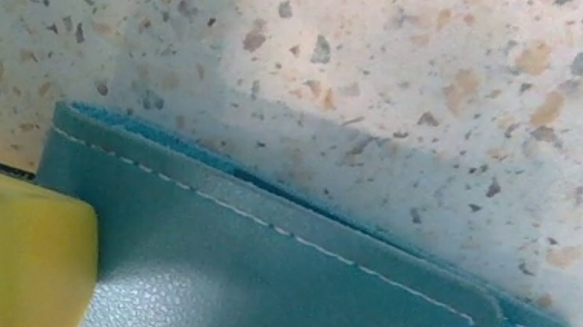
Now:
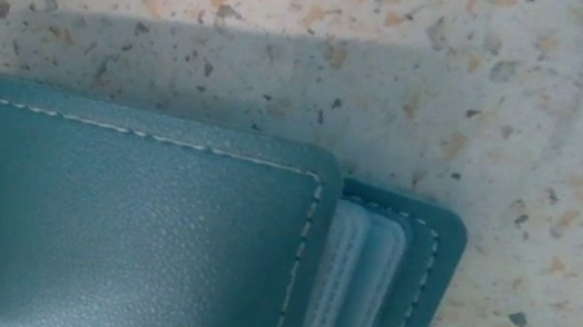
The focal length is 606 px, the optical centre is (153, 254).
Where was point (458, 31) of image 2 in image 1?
out of view
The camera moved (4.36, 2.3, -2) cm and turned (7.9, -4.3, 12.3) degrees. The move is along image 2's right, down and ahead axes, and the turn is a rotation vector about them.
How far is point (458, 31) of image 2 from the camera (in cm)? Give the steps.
Same point in image 1: out of view, so can't triangulate
Depth by eye ≈ 8.9 cm
